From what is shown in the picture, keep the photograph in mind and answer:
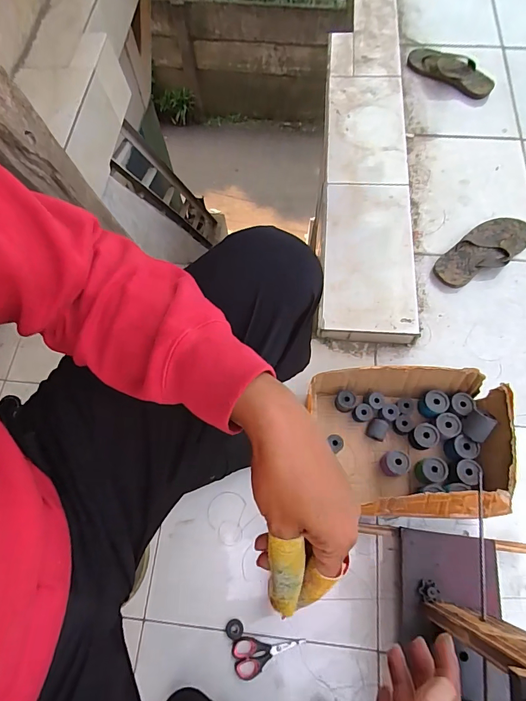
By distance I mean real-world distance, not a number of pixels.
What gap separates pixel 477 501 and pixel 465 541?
0.280 ft

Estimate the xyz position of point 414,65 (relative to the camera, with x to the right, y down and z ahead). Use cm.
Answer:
(47.0, -88.5, 120.6)

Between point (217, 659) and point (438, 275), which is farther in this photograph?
point (438, 275)

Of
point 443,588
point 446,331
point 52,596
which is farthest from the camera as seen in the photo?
point 446,331

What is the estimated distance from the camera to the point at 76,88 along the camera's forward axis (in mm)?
1212

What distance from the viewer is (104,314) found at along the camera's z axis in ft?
1.068

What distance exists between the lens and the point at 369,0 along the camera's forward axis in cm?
125.1

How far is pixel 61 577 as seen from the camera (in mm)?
339

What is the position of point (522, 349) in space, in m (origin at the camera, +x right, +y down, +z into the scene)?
(0.555, -0.002, 0.831)

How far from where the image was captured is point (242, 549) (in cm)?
70.6

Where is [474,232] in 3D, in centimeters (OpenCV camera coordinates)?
(50.7, -28.3, 93.1)

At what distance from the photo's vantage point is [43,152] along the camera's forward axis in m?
0.642

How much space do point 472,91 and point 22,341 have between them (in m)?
1.418

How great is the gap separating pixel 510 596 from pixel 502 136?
1.123 metres

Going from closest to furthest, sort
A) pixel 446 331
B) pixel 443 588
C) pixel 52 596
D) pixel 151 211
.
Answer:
pixel 52 596
pixel 443 588
pixel 446 331
pixel 151 211

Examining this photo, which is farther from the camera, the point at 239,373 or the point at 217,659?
the point at 217,659

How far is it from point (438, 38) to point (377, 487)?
145.6 centimetres

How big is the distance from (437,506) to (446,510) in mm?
16

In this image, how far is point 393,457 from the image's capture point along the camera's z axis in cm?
71.3

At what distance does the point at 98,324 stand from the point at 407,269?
0.701 m

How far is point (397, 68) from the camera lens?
3.714ft

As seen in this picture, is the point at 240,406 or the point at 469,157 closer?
the point at 240,406

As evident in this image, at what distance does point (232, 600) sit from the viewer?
680 millimetres
